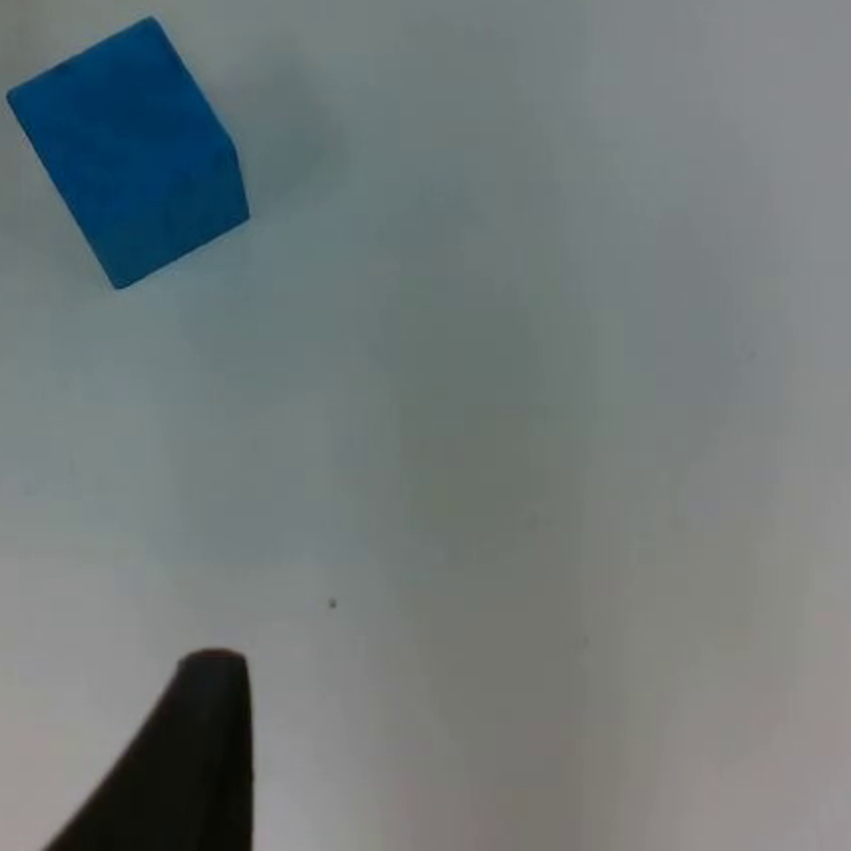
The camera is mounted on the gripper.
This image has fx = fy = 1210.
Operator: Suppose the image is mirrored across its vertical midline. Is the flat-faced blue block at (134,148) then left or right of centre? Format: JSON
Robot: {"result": "right"}
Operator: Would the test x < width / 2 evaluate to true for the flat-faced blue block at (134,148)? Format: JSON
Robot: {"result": "yes"}
